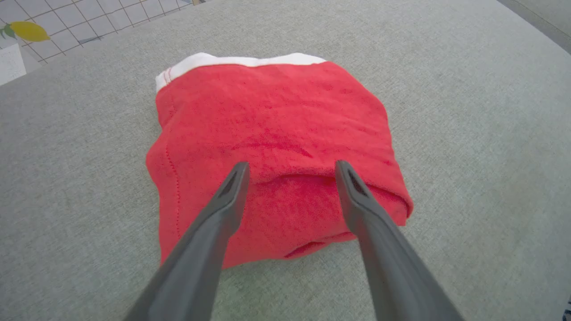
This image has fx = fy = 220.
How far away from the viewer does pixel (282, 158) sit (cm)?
Somewhere near 11.2 centimeters.
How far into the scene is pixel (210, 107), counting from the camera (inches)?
Maybe 5.1 inches.
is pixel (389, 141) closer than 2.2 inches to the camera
nope
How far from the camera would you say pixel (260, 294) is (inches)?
4.9 inches from the camera.
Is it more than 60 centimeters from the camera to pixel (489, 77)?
nope
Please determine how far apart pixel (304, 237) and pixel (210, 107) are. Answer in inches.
About 3.6 inches, straight-line.
